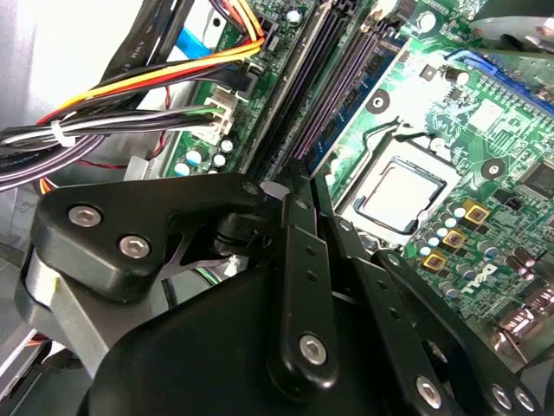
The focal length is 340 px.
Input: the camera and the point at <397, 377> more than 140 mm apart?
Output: No.
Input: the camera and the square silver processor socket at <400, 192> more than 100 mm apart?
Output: Yes.
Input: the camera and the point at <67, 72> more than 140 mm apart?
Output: Yes.
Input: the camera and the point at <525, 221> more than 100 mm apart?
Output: Yes.
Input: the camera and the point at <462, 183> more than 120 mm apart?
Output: Yes.
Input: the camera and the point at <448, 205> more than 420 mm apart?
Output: No.
